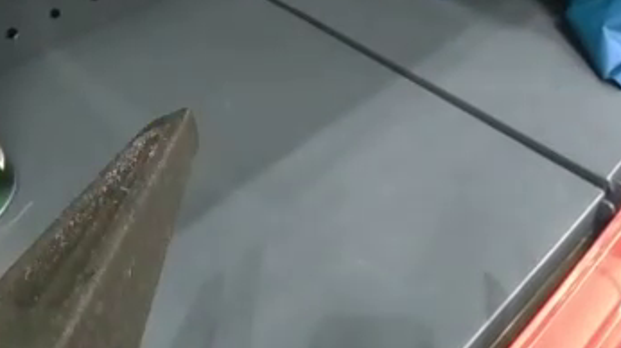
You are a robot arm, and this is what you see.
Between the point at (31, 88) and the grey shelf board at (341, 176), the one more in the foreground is the grey shelf board at (341, 176).
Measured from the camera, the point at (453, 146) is 0.270 m away.
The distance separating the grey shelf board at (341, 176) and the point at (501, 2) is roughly 0.158 m.
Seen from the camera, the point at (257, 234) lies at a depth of 0.252 m.
